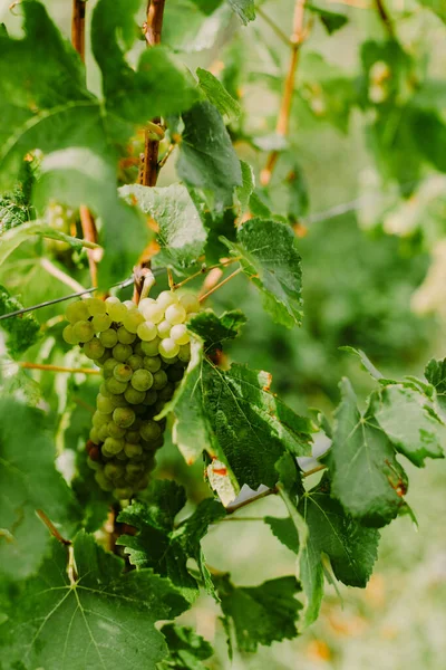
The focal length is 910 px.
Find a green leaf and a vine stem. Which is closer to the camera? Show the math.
Green leaf: pixel (365, 465), depth ≈ 58.0 cm
Vine stem: pixel (58, 367), depth ≈ 70.8 cm
Comparison: 58.0 < 70.8
Closer: green leaf
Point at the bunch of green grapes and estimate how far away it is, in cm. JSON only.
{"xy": [131, 379], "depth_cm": 63.4}
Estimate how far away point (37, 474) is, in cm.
54.5
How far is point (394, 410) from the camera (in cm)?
59.7
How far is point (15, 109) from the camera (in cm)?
53.6
